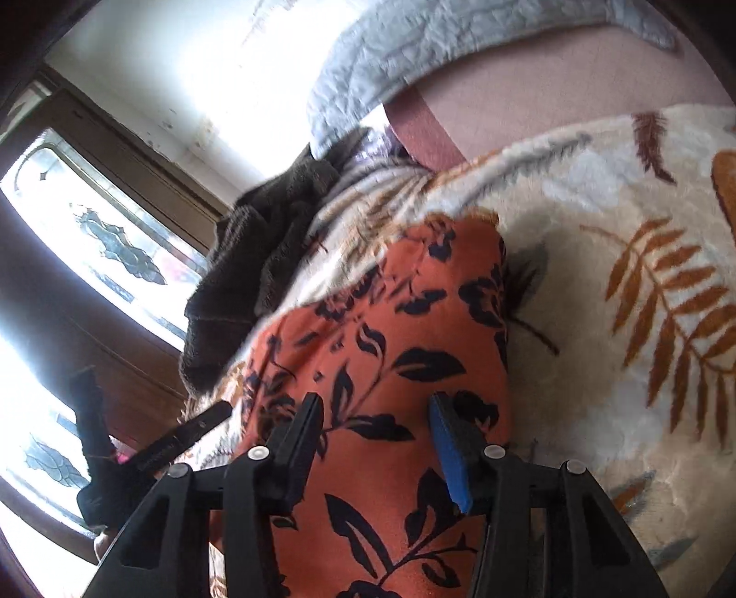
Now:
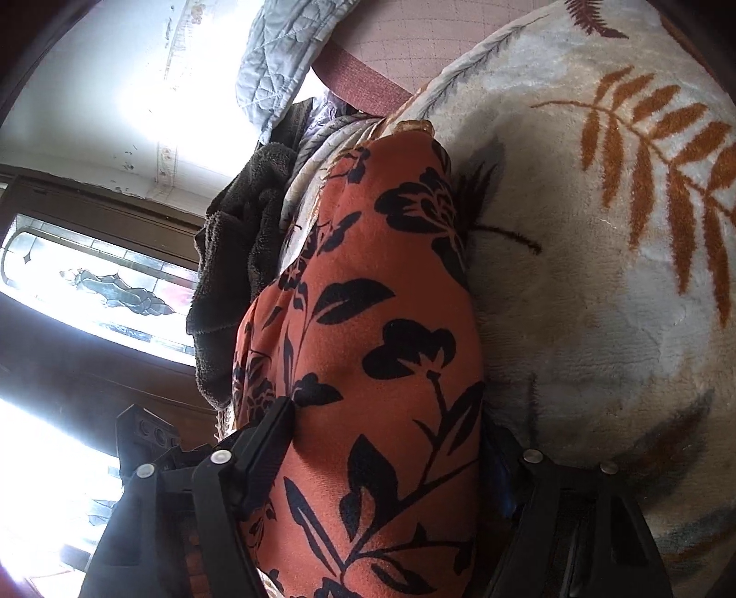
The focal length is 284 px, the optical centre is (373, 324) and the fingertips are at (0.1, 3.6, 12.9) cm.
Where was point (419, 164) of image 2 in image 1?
[490, 259]
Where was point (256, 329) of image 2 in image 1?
[284, 344]
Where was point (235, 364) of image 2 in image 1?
[251, 371]
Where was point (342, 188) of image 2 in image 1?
[419, 255]
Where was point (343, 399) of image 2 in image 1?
[415, 440]
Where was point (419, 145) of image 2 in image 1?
[491, 240]
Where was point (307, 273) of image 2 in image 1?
[379, 322]
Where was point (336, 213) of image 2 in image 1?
[417, 279]
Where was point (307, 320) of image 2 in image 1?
[384, 368]
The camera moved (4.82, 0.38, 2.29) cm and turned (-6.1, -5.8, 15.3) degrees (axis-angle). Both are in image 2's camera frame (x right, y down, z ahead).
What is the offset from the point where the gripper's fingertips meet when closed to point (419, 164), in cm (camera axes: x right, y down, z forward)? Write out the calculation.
Match in image 1: (490, 259)
Lens distortion: large, but it mostly cancels out here
Corrected for the turn = (490, 259) rotated by (6.1, 5.8, -15.3) degrees = (502, 187)
Parallax in x = 502 - 419 = 83 px
Pixels from centre = 502 - 373 = 129 px
Depth = (focal length × move right - pixels from centre × move ahead) / parallax = (284 × 4.82 - 129 × 2.29) / 83 = (1368.88 - 295.41) / 83 = 1073.47 / 83 = 12.9 cm
Right of the camera ≈ 2.4 cm
Down from the camera ≈ -8.3 cm
From the fingertips = (right, down, depth) - fingertips = (2.4, -8.3, 12.9) - (0.1, 3.6, 12.9) = (2.3, -11.9, 0.0) cm
Between the fingers? no
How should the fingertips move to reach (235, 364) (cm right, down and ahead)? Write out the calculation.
Match in image 1: (251, 371)
Lens distortion: too large to triangulate
Estimated depth ≈ 25.0 cm
Right of the camera ≈ -13.3 cm
Down from the camera ≈ 3.8 cm
From the fingertips = (right, down, depth) - fingertips = (-13.3, 3.8, 25.0) - (0.1, 3.6, 12.9) = (-13.4, 0.2, 12.1) cm
Between the fingers? no
